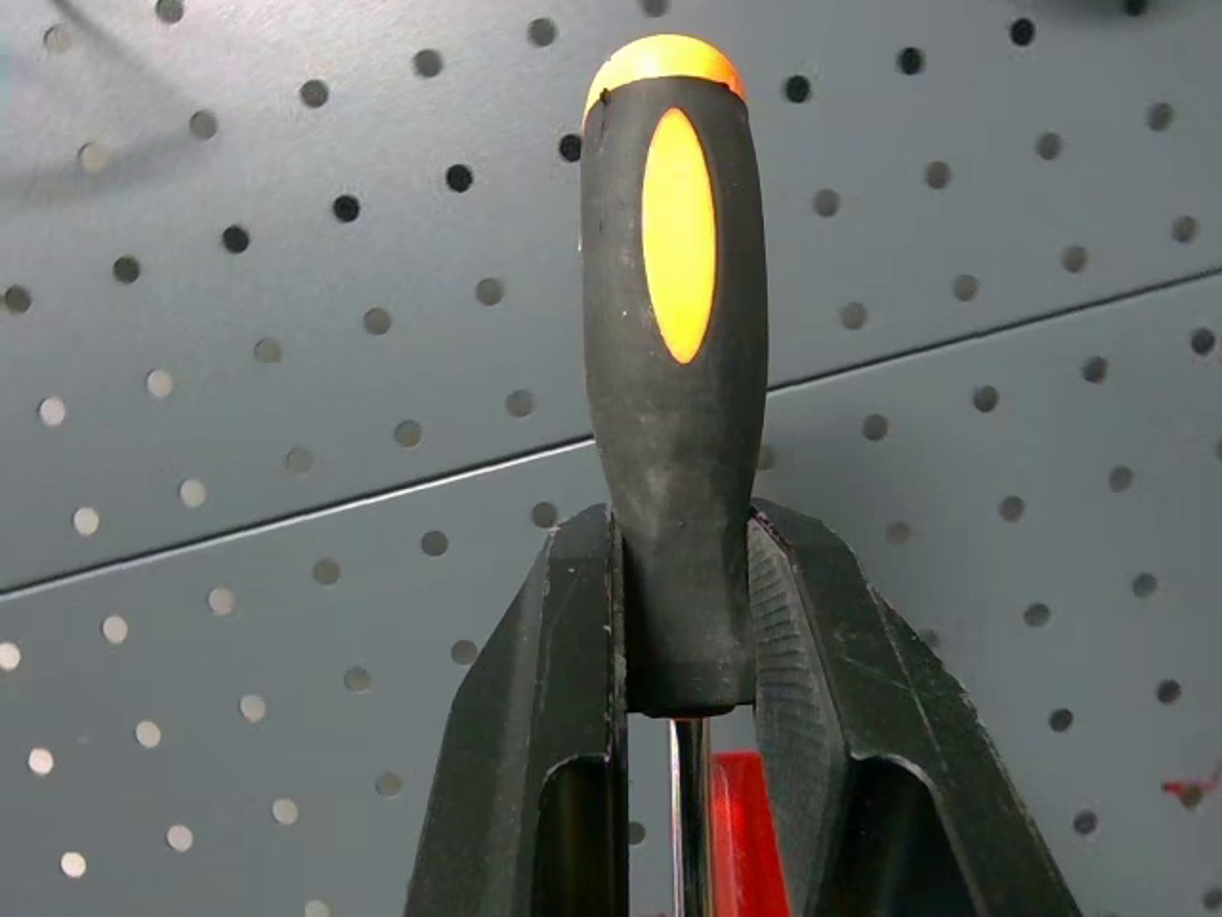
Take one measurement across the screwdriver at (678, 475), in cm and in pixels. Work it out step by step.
Actual size ≈ 1.8 cm
Edge pixels: (606, 478), (753, 473)
Size in pixels = √((753 - 606)² + (478 - 473)²) = 147 px
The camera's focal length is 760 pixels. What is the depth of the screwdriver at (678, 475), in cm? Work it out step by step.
Distance = focal length · actual size / size in pixels = 760 · 1.8 / 147 = 9.3 cm
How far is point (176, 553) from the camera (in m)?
0.208
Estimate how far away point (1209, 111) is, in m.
0.200
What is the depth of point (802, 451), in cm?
20.6
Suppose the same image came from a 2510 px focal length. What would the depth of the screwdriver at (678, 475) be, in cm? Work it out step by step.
Distance = focal length · actual size / size in pixels = 2510 · 1.8 / 147 = 30.7 cm
